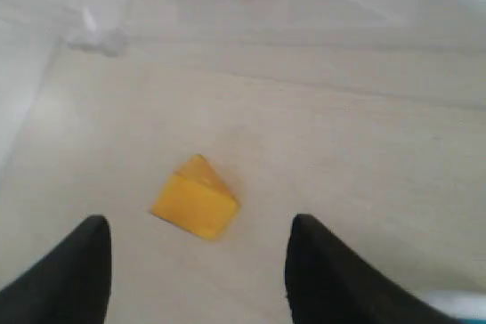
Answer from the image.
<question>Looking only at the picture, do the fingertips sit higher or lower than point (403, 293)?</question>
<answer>higher</answer>
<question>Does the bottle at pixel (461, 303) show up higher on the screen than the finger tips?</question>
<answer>no</answer>
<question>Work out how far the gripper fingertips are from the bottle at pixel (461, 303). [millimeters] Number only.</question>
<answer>117</answer>
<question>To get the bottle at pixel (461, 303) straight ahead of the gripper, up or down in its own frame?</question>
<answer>down</answer>
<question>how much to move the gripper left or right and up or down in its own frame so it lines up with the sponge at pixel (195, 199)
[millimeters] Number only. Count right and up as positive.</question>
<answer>(-1, -68)</answer>
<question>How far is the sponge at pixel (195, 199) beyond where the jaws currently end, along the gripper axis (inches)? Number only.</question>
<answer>5.7</answer>
